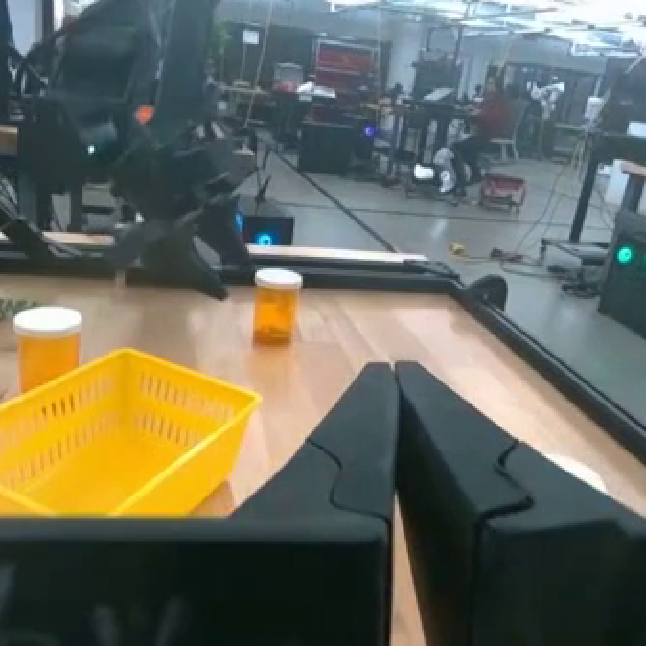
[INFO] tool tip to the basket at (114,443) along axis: 0.25 meters
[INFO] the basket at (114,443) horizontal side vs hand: Left
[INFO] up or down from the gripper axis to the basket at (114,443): Down
